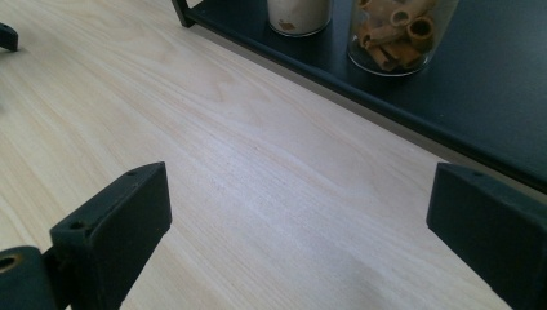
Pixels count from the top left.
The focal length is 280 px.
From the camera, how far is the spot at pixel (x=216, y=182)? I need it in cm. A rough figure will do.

I'd say 18 cm.

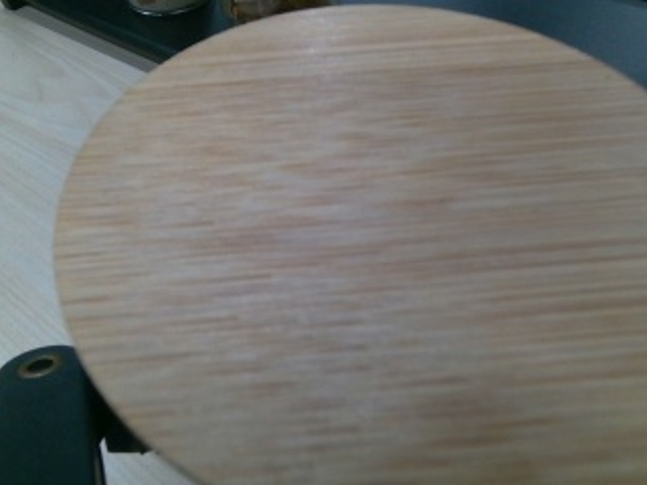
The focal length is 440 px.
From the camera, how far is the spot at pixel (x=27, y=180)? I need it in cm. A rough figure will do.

I'd say 19 cm.

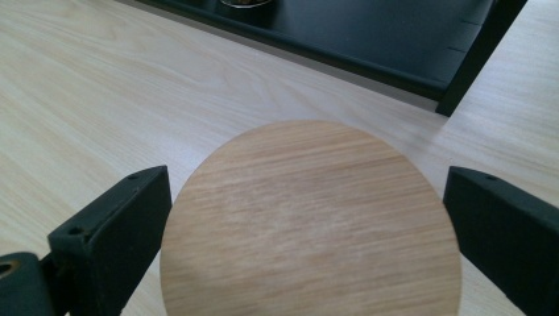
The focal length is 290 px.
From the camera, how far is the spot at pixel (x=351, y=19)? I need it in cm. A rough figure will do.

I'd say 24 cm.

